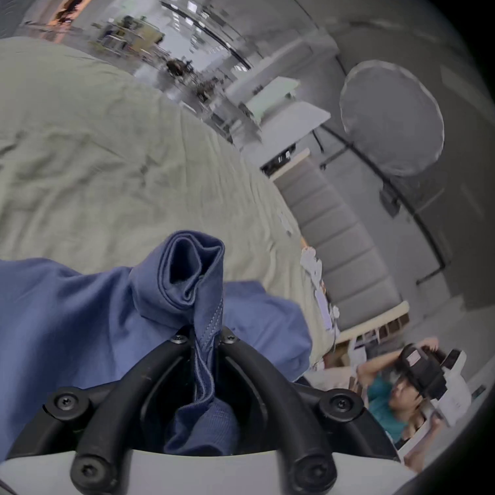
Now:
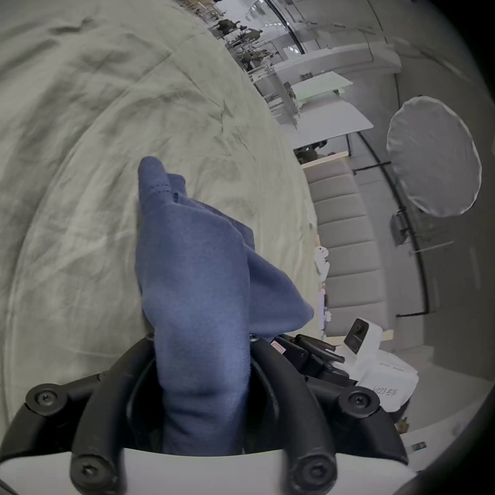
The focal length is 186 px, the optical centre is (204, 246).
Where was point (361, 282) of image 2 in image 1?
[359, 268]
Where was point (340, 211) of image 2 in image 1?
[318, 208]
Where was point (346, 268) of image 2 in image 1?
[342, 258]
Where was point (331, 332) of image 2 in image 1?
[346, 325]
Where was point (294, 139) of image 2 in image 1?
[261, 155]
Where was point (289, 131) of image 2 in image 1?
[254, 149]
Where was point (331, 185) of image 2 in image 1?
[302, 186]
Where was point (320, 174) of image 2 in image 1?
[290, 180]
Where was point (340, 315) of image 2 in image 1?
[349, 306]
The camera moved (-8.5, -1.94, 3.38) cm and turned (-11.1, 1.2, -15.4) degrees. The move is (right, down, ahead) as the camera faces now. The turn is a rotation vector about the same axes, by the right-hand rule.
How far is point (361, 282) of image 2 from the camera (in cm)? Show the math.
Same point in image 1: (359, 268)
Lens distortion: too large to triangulate
Depth by eye: about 71.5 cm
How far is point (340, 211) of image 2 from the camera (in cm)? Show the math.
Same point in image 1: (318, 208)
Lens distortion: too large to triangulate
Depth by eye: about 88.8 cm
